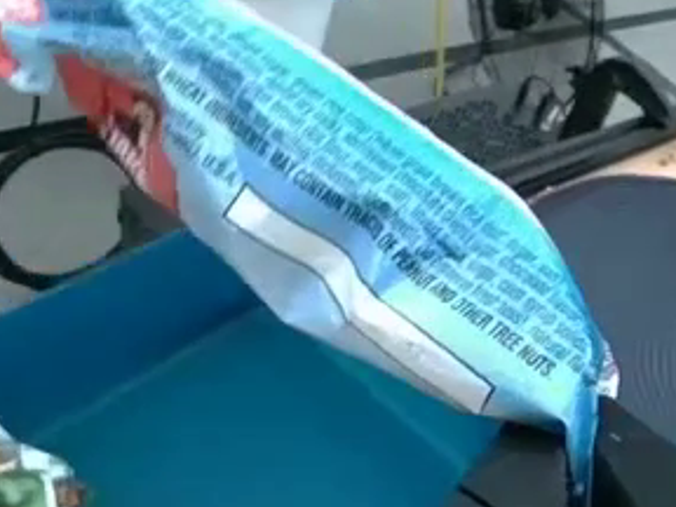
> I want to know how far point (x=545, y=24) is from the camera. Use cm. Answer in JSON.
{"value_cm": 183.7}
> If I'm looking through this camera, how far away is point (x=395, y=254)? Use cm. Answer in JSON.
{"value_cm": 10.1}
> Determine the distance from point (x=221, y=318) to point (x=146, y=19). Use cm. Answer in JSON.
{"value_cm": 24.8}
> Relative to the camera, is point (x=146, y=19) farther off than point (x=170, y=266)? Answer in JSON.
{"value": false}
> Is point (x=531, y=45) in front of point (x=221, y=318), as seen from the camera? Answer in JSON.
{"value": false}
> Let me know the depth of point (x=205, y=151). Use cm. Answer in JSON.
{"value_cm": 11.2}
